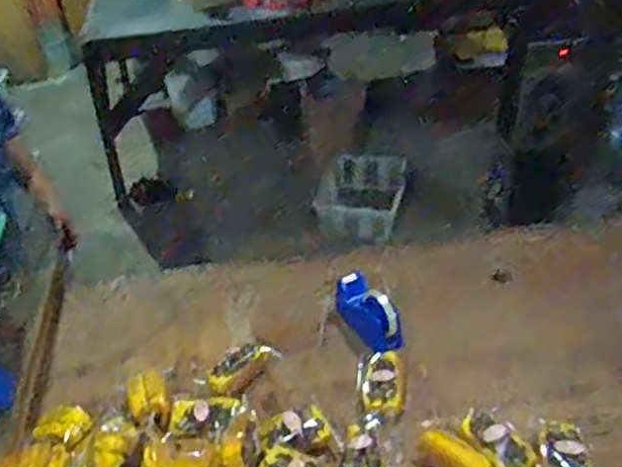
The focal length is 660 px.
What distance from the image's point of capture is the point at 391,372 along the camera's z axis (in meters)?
1.151

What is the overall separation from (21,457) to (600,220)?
1.031m

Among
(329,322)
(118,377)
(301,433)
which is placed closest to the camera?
(301,433)

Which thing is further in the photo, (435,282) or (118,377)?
(435,282)

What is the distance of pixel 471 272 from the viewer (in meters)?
1.350

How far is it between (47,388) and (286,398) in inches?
17.24

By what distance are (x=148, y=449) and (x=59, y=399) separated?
0.309 meters

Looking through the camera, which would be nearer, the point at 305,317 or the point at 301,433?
the point at 301,433

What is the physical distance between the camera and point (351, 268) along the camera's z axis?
4.543 feet

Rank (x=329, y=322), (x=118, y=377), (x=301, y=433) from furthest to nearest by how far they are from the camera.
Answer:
(x=329, y=322), (x=118, y=377), (x=301, y=433)

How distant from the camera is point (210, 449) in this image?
3.150ft

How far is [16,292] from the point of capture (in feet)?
4.083

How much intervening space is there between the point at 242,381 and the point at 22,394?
38.1 centimetres

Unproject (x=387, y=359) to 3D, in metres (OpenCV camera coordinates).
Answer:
(0.134, 0.226, 1.175)

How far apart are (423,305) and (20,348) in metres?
0.787

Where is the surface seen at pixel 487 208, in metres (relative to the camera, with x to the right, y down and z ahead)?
(0.328, -0.045, 1.255)

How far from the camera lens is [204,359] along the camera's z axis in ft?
4.051

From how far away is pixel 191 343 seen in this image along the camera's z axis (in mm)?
1241

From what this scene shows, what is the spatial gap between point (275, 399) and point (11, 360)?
0.475 meters

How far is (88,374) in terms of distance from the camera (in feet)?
3.919

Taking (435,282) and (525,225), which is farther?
(435,282)

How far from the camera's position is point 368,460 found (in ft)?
3.324

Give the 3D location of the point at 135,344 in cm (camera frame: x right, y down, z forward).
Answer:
(-33.9, 21.7, 125.1)
